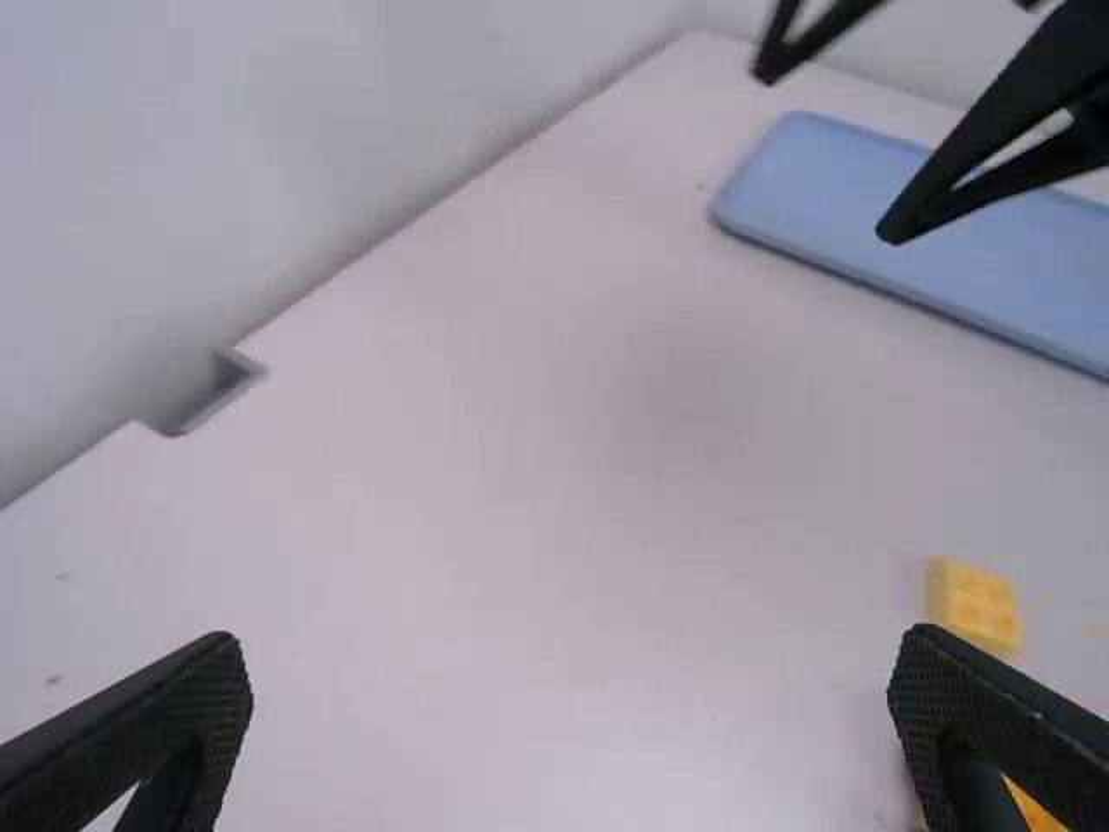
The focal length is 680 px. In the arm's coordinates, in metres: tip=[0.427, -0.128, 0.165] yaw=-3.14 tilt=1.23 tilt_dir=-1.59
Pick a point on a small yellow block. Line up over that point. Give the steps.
Small yellow block: at (976, 605)
Going straight down, the gripper lands: below the image
Gap right in the image ≈ 0.205 m
Gap up in the image ≈ 0.120 m
Image right, in the arm's axes = (cos(yaw), sin(yaw)) = (cos(-3.14), sin(-3.14)) = (-1.000, -0.002)
Image up, in the arm's axes = (-sin(yaw), cos(yaw)) = (0.002, -1.000)
Move = gap right × image right + gap up × image up = 0.205 × (-1.000, -0.002) + 0.120 × (0.002, -1.000) = (-0.205, -0.120) m
Target = tip + move = (0.427, -0.128) + (-0.205, -0.120) = (0.222, -0.248) m
Distance to move = √((-0.205)² + (-0.120)²) = 0.238 m
Lined up before the move (within 0.02 m)? 0.238 ≥ 0.02, so no
